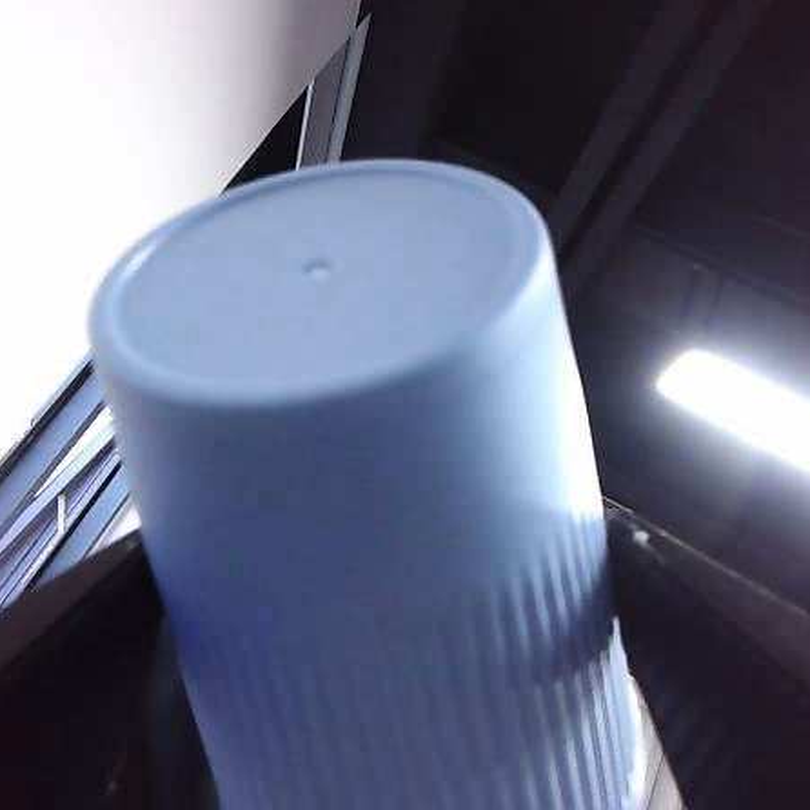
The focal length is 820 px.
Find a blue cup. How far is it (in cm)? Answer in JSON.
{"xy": [335, 364], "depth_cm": 8.9}
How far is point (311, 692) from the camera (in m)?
0.10
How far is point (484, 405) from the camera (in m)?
0.09
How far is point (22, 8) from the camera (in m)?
0.70
